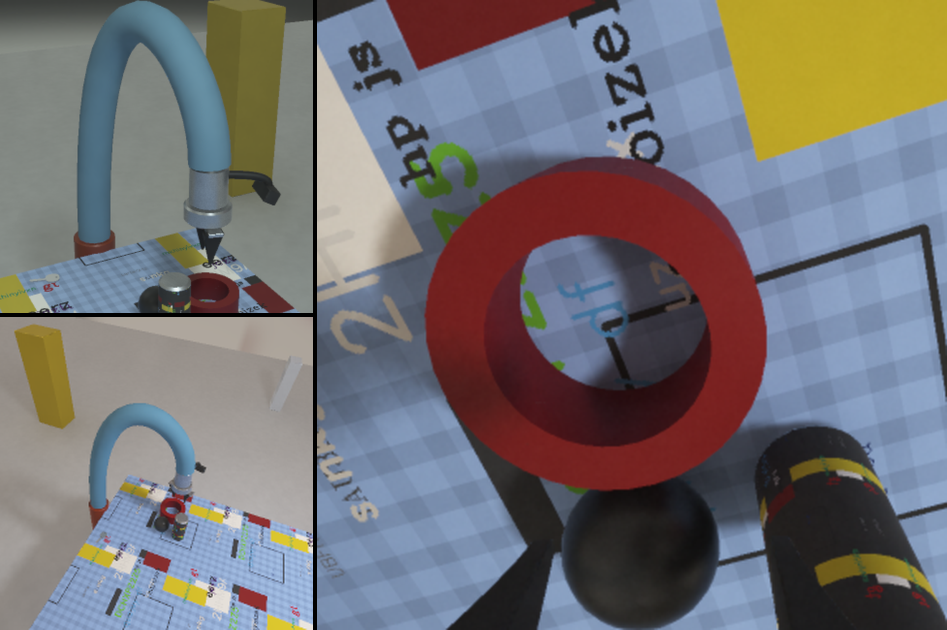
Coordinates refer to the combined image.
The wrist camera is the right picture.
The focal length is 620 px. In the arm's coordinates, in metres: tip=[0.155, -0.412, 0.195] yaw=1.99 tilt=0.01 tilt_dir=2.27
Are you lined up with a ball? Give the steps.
Ball: pixel (640, 553)
Spot straight below the gripper: (676, 333)
Error right in the picture: about -0.015 m
Error up in the picture: about -0.065 m
Picture right, in the arm's axes = (cos(yaw), sin(yaw)) = (cos(1.99), sin(1.99)) = (-0.407, 0.913)
Picture up, in the arm's axes = (-sin(yaw), cos(yaw)) = (-0.913, -0.407)
Move = error right * picture right + error up * picture up = -0.015 * (-0.407, 0.913) + (-0.065) * (-0.913, -0.407) = (0.065, 0.013) m
Goal = tip + move = (0.155, -0.412) + (0.065, 0.013) = (0.220, -0.399) m
Distance to move = sqrt(0.065^2 + 0.013^2) = 0.066 m
Lined up (within 0.02 m)? 0.066 >= 0.02, so no
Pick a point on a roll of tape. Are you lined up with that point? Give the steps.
Roll of tape: pixel (555, 404)
Spot straight below the gripper: (676, 333)
Error right in the picture: about -0.048 m
Error up in the picture: about -0.018 m
Picture right, in the arm's axes = (cos(yaw), sin(yaw)) = (cos(1.99), sin(1.99)) = (-0.407, 0.913)
Picture up, in the arm's axes = (-sin(yaw), cos(yaw)) = (-0.913, -0.407)
Move = error right * picture right + error up * picture up = -0.048 * (-0.407, 0.913) + (-0.018) * (-0.913, -0.407) = (0.036, -0.036) m
Goal = tip + move = (0.155, -0.412) + (0.036, -0.036) = (0.191, -0.448) m
Distance to move = sqrt(0.036^2 + (-0.036)^2) = 0.051 m
Lined up (within 0.02 m)? 0.051 >= 0.02, so no
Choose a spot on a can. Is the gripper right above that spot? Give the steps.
Can: pixel (867, 564)
Spot straight below the gripper: (676, 333)
Error right in the picture: about 0.060 m
Error up in the picture: about -0.043 m
Picture right, in the arm's axes = (cos(yaw), sin(yaw)) = (cos(1.99), sin(1.99)) = (-0.407, 0.913)
Picture up, in the arm's axes = (-sin(yaw), cos(yaw)) = (-0.913, -0.407)
Move = error right * picture right + error up * picture up = 0.060 * (-0.407, 0.913) + (-0.043) * (-0.913, -0.407) = (0.015, 0.072) m
Goal = tip + move = (0.155, -0.412) + (0.015, 0.072) = (0.170, -0.340) m
Distance to move = sqrt(0.015^2 + 0.072^2) = 0.074 m
Lined up (within 0.02 m)? 0.074 >= 0.02, so no
